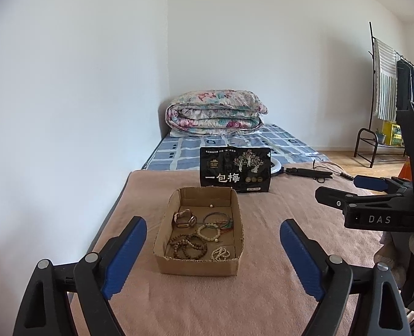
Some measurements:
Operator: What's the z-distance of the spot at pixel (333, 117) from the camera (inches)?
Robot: 71.0 inches.
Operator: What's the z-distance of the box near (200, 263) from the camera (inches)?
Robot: 11.9 inches.
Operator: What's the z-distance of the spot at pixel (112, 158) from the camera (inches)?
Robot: 23.2 inches.
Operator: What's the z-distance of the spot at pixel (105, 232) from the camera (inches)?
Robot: 17.1 inches.
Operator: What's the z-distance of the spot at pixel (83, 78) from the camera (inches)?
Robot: 14.8 inches.
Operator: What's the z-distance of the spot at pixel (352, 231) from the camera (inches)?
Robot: 15.3 inches.
